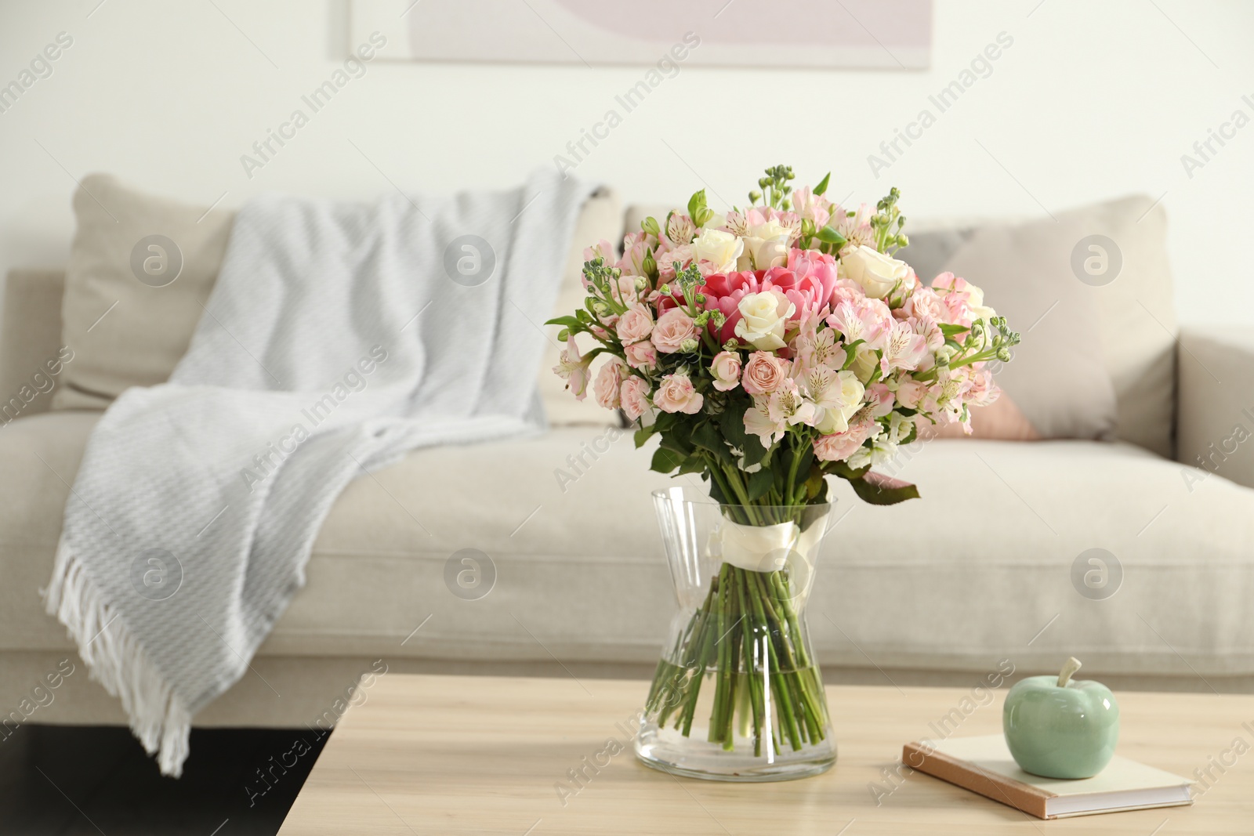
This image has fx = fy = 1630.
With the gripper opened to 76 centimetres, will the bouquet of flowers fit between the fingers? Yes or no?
Yes
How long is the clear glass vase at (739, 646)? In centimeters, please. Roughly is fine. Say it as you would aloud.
Twenty centimetres
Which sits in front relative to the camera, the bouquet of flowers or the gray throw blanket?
The bouquet of flowers
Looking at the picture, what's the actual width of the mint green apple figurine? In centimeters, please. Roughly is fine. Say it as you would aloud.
Nine centimetres
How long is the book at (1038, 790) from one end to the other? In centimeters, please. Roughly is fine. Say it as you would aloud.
Twenty-two centimetres
